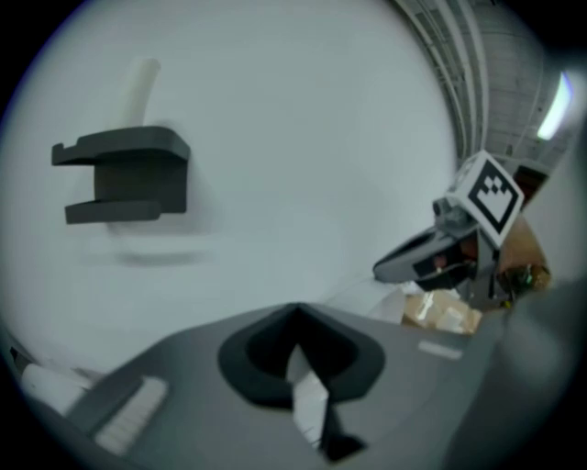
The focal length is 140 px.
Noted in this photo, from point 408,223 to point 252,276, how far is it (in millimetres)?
776

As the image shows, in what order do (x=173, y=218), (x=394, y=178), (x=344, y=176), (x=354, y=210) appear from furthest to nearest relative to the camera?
(x=394, y=178), (x=354, y=210), (x=344, y=176), (x=173, y=218)

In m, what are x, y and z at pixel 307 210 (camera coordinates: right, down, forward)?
(0.028, -0.051, 0.281)

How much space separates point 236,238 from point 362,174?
1.110 feet

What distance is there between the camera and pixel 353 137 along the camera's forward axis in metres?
0.271

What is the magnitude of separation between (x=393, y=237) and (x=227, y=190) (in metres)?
0.650

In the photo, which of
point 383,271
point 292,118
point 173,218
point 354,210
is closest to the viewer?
point 383,271

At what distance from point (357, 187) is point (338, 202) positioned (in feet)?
0.241

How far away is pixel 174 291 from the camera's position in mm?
200

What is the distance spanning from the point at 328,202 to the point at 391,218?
35.1cm

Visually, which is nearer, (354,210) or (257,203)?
(257,203)

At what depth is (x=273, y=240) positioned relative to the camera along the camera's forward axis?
26.6cm

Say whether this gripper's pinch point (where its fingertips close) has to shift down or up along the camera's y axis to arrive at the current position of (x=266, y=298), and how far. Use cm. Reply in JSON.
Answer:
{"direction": "down", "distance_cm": 9.6}

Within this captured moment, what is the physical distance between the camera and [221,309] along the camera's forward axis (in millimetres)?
258

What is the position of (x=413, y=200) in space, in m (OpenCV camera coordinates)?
(0.595, -0.175, 0.556)

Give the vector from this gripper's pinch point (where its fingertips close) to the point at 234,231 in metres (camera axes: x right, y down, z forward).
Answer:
(-0.110, -0.060, 0.115)

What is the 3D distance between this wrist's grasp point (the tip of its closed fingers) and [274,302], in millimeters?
247

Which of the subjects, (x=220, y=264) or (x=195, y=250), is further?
(x=220, y=264)

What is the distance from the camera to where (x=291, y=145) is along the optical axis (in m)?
0.219

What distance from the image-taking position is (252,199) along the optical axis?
22.2cm

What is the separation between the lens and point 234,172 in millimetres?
193

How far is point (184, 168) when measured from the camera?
156 millimetres

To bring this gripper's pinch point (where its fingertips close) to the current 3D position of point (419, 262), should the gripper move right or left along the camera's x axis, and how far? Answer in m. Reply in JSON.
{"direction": "right", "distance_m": 0.123}

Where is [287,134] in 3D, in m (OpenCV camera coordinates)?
(-0.012, -0.175, 0.208)

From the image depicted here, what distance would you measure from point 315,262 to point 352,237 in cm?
13.8

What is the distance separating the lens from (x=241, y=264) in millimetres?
251

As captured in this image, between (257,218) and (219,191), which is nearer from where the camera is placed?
(219,191)
